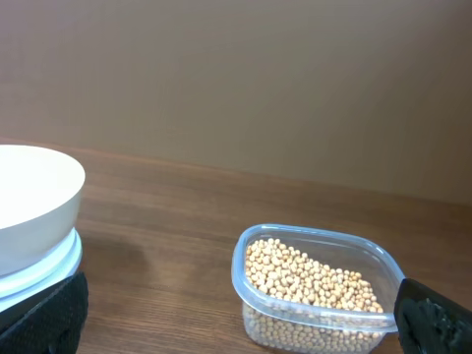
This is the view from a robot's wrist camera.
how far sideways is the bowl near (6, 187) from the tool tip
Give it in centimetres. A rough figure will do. 27 cm left.
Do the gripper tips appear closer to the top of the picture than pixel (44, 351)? Yes.
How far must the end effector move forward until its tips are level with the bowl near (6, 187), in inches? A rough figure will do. 10 in.
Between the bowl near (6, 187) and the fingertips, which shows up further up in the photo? The bowl near (6, 187).
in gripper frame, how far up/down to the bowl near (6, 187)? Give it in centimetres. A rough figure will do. 9 cm down.
